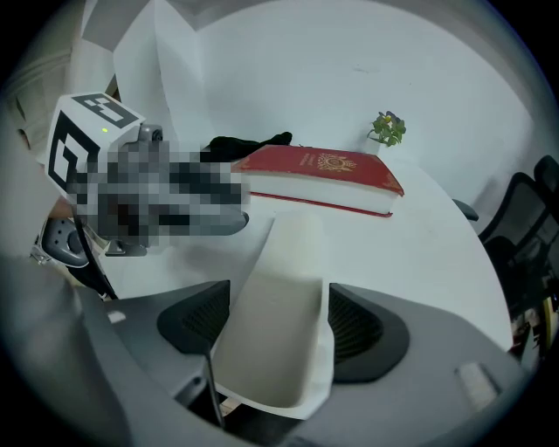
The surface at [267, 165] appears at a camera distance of 20.6 centimeters.
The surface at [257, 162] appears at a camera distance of 21.7 centimeters.
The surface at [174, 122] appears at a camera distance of 30.2 centimeters.
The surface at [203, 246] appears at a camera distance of 15.7 centimeters.
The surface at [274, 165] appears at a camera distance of 20.6 centimeters.
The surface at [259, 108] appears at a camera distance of 38.0 centimeters.
